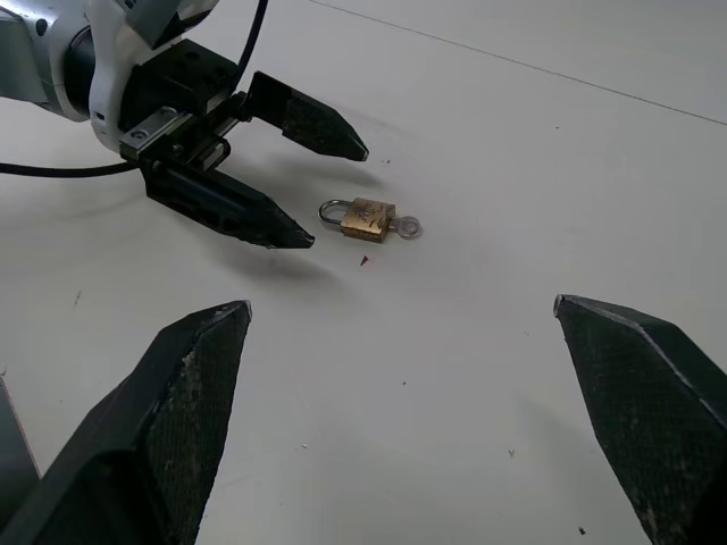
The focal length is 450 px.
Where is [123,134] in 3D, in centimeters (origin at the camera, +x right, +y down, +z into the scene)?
(-10.9, -6.3, 20.3)

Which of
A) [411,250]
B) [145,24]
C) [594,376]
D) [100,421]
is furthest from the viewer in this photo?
[411,250]

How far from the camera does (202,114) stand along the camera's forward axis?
0.679 feet

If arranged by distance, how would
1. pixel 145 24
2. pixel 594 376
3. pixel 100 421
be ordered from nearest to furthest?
pixel 100 421 → pixel 594 376 → pixel 145 24

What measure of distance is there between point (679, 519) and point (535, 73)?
1.098 ft

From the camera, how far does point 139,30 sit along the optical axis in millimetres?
175

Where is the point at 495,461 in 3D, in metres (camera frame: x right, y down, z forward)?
(0.042, 0.059, 0.138)

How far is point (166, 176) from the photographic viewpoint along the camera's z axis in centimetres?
19.6

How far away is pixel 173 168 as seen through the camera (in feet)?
0.642

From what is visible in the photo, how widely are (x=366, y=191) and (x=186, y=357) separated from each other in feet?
0.661

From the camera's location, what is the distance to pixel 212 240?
0.797ft

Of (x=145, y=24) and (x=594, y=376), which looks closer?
(x=594, y=376)

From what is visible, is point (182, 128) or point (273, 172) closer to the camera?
point (182, 128)

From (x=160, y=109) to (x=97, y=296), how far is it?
0.100 m

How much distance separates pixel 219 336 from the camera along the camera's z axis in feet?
0.274

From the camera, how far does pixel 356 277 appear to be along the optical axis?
0.219m

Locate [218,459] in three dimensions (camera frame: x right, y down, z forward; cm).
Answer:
(-2.6, 3.5, 8.2)

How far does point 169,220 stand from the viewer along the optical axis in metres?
0.254

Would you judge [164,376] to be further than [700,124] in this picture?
No

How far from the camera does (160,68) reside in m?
0.193

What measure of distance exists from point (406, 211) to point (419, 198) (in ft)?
0.041

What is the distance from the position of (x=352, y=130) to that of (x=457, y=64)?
6.29 inches

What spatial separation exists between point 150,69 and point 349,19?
0.285 m
